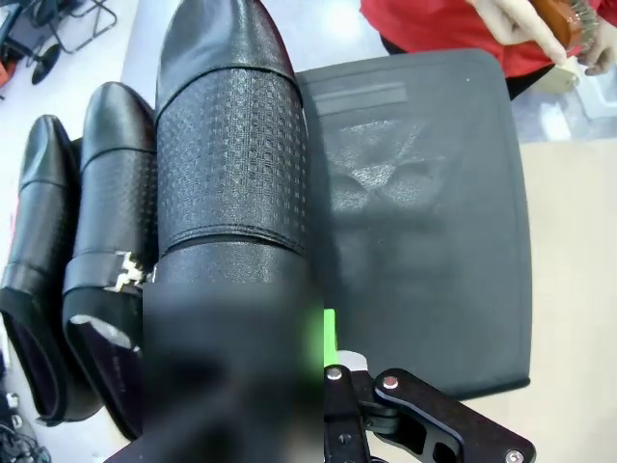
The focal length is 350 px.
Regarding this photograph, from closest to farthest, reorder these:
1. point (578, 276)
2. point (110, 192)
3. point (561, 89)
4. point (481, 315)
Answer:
point (110, 192) → point (481, 315) → point (578, 276) → point (561, 89)

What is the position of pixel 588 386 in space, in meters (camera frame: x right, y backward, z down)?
(0.286, -0.251, 0.153)

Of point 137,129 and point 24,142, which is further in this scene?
point 24,142

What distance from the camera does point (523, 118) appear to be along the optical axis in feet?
3.915

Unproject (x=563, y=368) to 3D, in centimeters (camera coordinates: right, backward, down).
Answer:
(25.0, -26.2, 13.0)

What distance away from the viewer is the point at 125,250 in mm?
187

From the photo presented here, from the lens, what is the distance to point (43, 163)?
23.8 centimetres

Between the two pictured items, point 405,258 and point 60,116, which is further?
point 60,116

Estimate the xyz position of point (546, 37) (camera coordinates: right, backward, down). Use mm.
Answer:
(198, -210, -167)

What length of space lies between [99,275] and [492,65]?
28.6 centimetres

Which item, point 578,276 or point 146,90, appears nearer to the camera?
point 578,276

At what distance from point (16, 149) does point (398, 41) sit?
104.77 inches

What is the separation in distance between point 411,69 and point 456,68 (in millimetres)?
32

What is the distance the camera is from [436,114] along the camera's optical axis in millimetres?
213

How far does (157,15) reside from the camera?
65.60 inches

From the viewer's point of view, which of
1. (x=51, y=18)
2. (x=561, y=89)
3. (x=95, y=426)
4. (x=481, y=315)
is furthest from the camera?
(x=51, y=18)

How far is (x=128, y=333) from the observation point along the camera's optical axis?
0.175 metres

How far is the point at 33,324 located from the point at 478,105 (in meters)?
0.354

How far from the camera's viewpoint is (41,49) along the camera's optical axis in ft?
6.355

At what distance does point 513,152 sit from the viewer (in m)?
0.206

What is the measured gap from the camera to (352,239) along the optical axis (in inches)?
9.21

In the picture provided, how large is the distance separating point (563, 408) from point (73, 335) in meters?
0.432

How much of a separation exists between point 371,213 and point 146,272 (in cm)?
14.7
